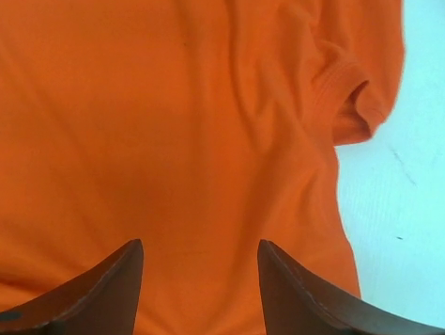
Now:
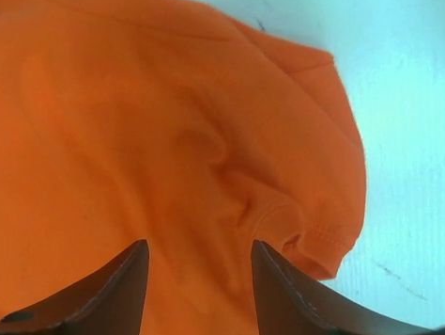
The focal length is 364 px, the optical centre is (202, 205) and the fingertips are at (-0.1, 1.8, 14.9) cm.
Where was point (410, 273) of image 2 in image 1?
[410, 162]
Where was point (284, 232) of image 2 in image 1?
[352, 81]
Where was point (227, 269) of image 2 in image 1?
[290, 116]
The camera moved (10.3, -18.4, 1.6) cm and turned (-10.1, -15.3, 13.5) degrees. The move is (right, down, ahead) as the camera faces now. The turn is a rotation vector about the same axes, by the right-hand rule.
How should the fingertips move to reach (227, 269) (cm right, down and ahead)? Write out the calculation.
Match in image 1: (290, 116)
Lens distortion: small
With the camera's turn undone = (290, 116) rotated by (10.1, 15.3, -13.5) degrees = (376, -4)
Shift in y = -4 - 269 = -273 px
Pixels from centre = -4 - 205 = -209 px
Depth = (focal length * move down - pixels from centre * move ahead) / shift = (364 * (-18.4) - (-209) * 1.6) / (-273) = (-6697.6 - (-334.4)) / (-273) = -6363.2 / (-273) = 23.3 cm
Right of the camera = (x - centre x) * depth / focal length = (227 - 202) * 23.3 / 364 = 1.6 cm
Down from the camera = (y - centre y) * depth / focal length = (269 - 205) * 23.3 / 364 = 4.1 cm
From the fingertips = (right, down, depth) - fingertips = (1.6, 4.1, 23.3) - (-0.1, 1.8, 14.9) = (1.7, 2.3, 8.4) cm
Between the fingers? no
